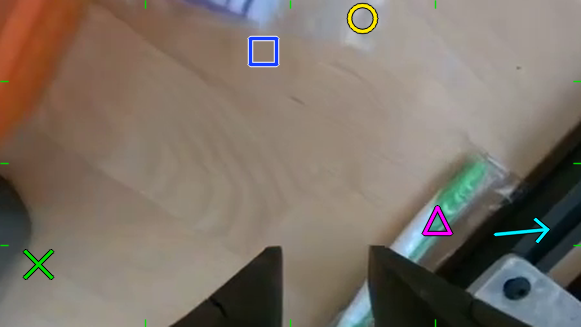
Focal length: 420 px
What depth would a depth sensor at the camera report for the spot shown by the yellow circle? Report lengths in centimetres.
13.7 cm
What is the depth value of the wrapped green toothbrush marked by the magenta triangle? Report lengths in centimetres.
16.1 cm
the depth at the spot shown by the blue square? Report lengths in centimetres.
13.7 cm
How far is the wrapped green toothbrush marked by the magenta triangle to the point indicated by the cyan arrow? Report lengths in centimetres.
3.8 cm
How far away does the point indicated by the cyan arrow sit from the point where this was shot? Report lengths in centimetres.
15.1 cm
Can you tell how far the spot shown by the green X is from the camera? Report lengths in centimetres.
15.4 cm
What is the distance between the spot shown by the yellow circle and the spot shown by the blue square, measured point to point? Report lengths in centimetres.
3.3 cm
